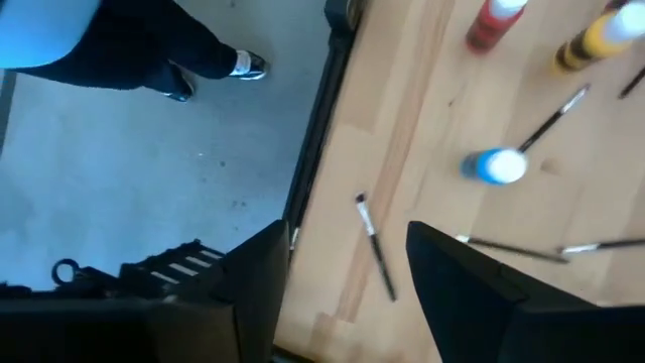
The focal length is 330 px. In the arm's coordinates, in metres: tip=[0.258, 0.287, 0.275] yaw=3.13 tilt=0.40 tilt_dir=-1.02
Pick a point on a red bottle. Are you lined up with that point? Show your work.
Red bottle: pixel (496, 23)
Going straight down, the gripper lands at: (384, 189)
Offset right in the image ≈ 0.102 m
Offset up in the image ≈ 0.156 m
Image right, in the arm's axes = (cos(yaw), sin(yaw)) = (cos(3.13), sin(3.13)) = (-1.000, 0.012)
Image up, in the arm's axes = (-sin(yaw), cos(yaw)) = (-0.012, -1.000)
Move = offset right * image right + offset up * image up = 0.102 * (-1.000, 0.012) + 0.156 * (-0.012, -1.000) = (-0.104, -0.155) m
Goal = tip + move = (0.258, 0.287) + (-0.104, -0.155) = (0.154, 0.132) m
Distance to move = sqrt((-0.104)^2 + (-0.155)^2) = 0.187 m
Lined up (within 0.02 m)? 0.187 >= 0.02, so no
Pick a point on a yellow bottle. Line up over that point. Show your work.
Yellow bottle: pixel (595, 40)
Going straight down, the gripper lands at: (384, 189)
Offset right in the image ≈ 0.180 m
Offset up in the image ≈ 0.134 m
Image right, in the arm's axes = (cos(yaw), sin(yaw)) = (cos(3.13), sin(3.13)) = (-1.000, 0.012)
Image up, in the arm's axes = (-sin(yaw), cos(yaw)) = (-0.012, -1.000)
Move = offset right * image right + offset up * image up = 0.180 * (-1.000, 0.012) + 0.134 * (-0.012, -1.000) = (-0.182, -0.132) m
Goal = tip + move = (0.258, 0.287) + (-0.182, -0.132) = (0.076, 0.155) m
Distance to move = sqrt((-0.182)^2 + (-0.132)^2) = 0.225 m
Lined up to begin with (within 0.02 m)? 0.225 >= 0.02, so no
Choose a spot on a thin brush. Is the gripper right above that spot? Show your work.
Thin brush: pixel (375, 247)
Going straight down, the gripper lands at: (384, 189)
Offset right in the image ≈ -0.010 m
Offset up in the image ≈ -0.069 m
Image right, in the arm's axes = (cos(yaw), sin(yaw)) = (cos(3.13), sin(3.13)) = (-1.000, 0.012)
Image up, in the arm's axes = (-sin(yaw), cos(yaw)) = (-0.012, -1.000)
Move = offset right * image right + offset up * image up = -0.010 * (-1.000, 0.012) + (-0.069) * (-0.012, -1.000) = (0.011, 0.069) m
Goal = tip + move = (0.258, 0.287) + (0.011, 0.069) = (0.269, 0.356) m
Distance to move = sqrt(0.011^2 + 0.069^2) = 0.070 m
Lined up (within 0.02 m)? 0.070 >= 0.02, so no
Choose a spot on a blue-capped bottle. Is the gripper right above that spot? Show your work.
Blue-capped bottle: pixel (496, 165)
Going straight down, the gripper lands at: (384, 189)
Offset right in the image ≈ 0.096 m
Offset up in the image ≈ 0.027 m
Image right, in the arm's axes = (cos(yaw), sin(yaw)) = (cos(3.13), sin(3.13)) = (-1.000, 0.012)
Image up, in the arm's axes = (-sin(yaw), cos(yaw)) = (-0.012, -1.000)
Move = offset right * image right + offset up * image up = 0.096 * (-1.000, 0.012) + 0.027 * (-0.012, -1.000) = (-0.096, -0.026) m
Goal = tip + move = (0.258, 0.287) + (-0.096, -0.026) = (0.162, 0.261) m
Distance to move = sqrt((-0.096)^2 + (-0.026)^2) = 0.099 m
Lined up (within 0.02 m)? 0.099 >= 0.02, so no
